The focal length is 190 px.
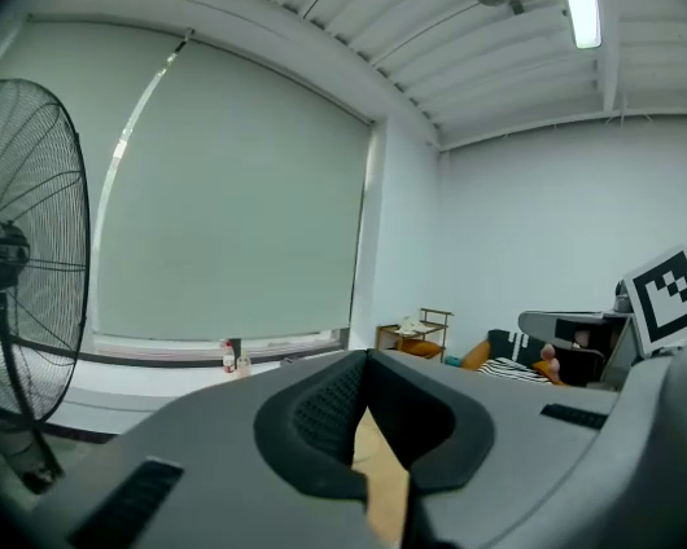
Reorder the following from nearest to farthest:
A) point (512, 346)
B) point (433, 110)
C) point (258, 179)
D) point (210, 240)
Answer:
point (210, 240)
point (258, 179)
point (512, 346)
point (433, 110)

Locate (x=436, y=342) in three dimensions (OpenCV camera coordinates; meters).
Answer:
(1.065, 0.822, 2.120)

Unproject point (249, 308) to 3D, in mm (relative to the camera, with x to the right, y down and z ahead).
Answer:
(-634, 239, 1287)

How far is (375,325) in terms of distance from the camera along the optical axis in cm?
168.0

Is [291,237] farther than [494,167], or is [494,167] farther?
[494,167]

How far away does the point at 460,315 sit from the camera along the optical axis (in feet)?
6.766

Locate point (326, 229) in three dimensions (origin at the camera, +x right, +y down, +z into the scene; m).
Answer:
(-0.146, -0.363, 1.575)

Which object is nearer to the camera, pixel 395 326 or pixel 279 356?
pixel 279 356

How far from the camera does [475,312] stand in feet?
6.347

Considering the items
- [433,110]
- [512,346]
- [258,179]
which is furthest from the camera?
[433,110]

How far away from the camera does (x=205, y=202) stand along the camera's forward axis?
1.043 meters

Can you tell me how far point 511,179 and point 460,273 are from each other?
1.258 m

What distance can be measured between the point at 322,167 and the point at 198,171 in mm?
916

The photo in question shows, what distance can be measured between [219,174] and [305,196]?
2.048 feet

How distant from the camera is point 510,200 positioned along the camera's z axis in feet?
5.285

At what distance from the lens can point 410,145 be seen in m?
1.807

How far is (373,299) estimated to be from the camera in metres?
1.639

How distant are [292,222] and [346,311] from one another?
0.909 metres

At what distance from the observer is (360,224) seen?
5.833 feet

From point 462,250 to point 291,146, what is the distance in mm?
2096

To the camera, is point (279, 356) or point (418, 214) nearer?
point (279, 356)

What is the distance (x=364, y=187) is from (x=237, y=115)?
1.232 m

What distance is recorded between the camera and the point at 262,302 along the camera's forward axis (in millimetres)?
1335
